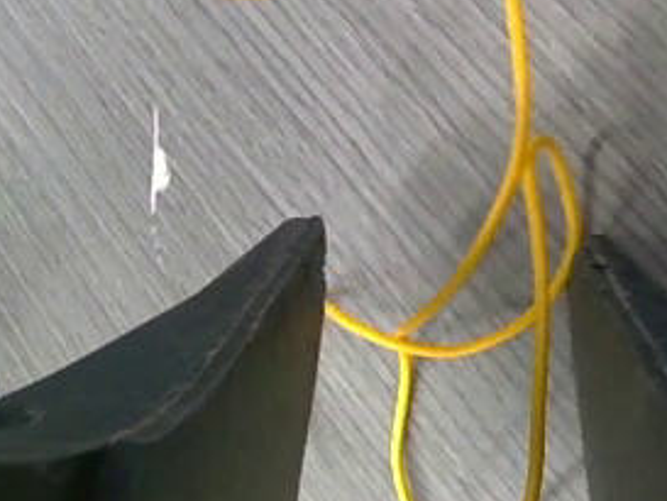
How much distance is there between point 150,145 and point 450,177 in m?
0.08

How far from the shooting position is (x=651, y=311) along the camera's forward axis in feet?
0.35

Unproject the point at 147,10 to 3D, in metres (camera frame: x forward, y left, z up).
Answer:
(0.205, 0.039, 0.051)

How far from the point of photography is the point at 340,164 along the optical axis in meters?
0.18

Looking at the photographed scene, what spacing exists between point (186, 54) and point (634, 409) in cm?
13.3

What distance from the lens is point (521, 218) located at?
0.512 feet

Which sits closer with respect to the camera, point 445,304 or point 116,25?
point 445,304

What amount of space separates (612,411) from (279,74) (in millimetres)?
100

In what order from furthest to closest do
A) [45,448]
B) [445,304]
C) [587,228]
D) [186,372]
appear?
1. [445,304]
2. [587,228]
3. [186,372]
4. [45,448]

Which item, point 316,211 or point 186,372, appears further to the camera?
point 316,211

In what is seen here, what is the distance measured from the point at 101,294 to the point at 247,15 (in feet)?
0.27

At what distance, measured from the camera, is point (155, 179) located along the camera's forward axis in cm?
21.5

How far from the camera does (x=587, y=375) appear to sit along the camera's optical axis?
0.430 feet

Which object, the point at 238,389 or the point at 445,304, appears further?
the point at 445,304

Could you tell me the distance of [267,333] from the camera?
11.3cm

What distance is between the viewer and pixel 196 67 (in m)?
0.20

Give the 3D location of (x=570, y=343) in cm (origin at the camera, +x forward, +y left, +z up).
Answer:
(15.5, -3.9, -1.5)

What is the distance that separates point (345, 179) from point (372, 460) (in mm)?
55

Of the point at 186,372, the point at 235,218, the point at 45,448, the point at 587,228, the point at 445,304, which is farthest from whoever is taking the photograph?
the point at 235,218

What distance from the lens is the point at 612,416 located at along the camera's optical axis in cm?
11.1

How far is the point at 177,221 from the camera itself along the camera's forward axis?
0.21 metres

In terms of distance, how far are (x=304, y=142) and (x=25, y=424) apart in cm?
11.2

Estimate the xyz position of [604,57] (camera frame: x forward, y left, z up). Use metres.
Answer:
(0.140, -0.041, 0.029)
